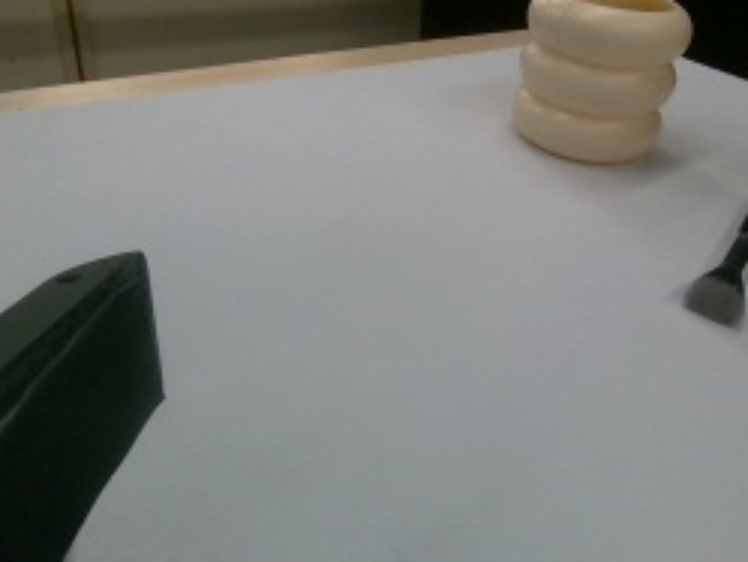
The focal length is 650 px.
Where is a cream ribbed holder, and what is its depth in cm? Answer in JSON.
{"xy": [611, 31], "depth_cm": 37.9}
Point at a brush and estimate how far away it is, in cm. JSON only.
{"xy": [713, 296], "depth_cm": 29.5}
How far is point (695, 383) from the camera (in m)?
0.259
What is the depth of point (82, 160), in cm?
36.5
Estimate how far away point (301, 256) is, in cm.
30.7
